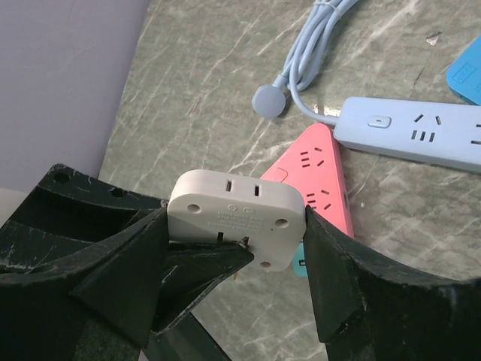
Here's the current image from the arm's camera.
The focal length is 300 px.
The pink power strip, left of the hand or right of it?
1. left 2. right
2
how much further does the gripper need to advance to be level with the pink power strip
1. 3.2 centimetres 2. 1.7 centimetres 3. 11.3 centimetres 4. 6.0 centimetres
3
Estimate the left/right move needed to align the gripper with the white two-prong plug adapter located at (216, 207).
0.8 centimetres left.
